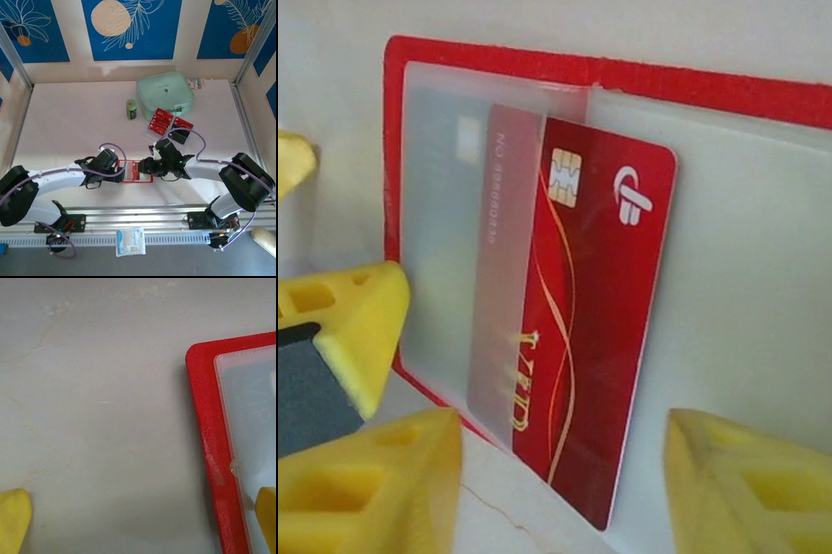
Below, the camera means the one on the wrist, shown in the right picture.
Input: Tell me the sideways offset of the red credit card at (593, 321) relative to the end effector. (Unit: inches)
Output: 0.3 inches right
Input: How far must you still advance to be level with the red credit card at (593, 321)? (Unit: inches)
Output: Roughly 1.3 inches
